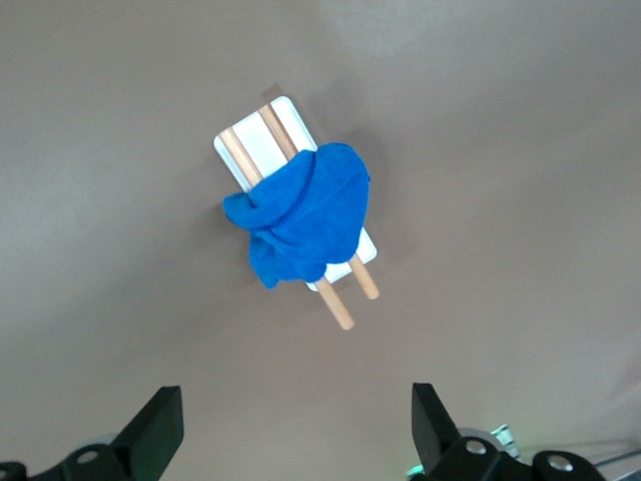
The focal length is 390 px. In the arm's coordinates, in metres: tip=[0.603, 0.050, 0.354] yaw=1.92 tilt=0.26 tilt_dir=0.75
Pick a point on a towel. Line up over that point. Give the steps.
Towel: pixel (305, 213)
Where the gripper would land: (288, 237)
Error right in the image ~ 0.018 m
Error up in the image ~ 0.022 m
Image right, in the arm's axes = (cos(yaw), sin(yaw)) = (cos(1.92), sin(1.92)) = (-0.342, 0.940)
Image up, in the arm's axes = (-sin(yaw), cos(yaw)) = (-0.940, -0.342)
Move = error right * image right + error up * image up = 0.018 * (-0.342, 0.940) + 0.022 * (-0.940, -0.342) = (-0.027, 0.009) m
Goal = tip + move = (0.603, 0.050) + (-0.027, 0.009) = (0.576, 0.059) m
Distance to move = sqrt((-0.027)**2 + 0.009**2) = 0.028 m
Lined up to begin with (within 0.02 m)? 0.028 >= 0.02, so no
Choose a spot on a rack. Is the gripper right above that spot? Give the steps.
Rack: pixel (290, 116)
Where the gripper would land: (288, 237)
Error right in the image ~ 0.011 m
Error up in the image ~ 0.108 m
Image right, in the arm's axes = (cos(yaw), sin(yaw)) = (cos(1.92), sin(1.92)) = (-0.342, 0.940)
Image up, in the arm's axes = (-sin(yaw), cos(yaw)) = (-0.940, -0.342)
Move = error right * image right + error up * image up = 0.011 * (-0.342, 0.940) + 0.108 * (-0.940, -0.342) = (-0.105, -0.027) m
Goal = tip + move = (0.603, 0.050) + (-0.105, -0.027) = (0.498, 0.023) m
Distance to move = sqrt((-0.105)**2 + (-0.027)**2) = 0.108 m
Lined up (within 0.02 m)? 0.108 >= 0.02, so no
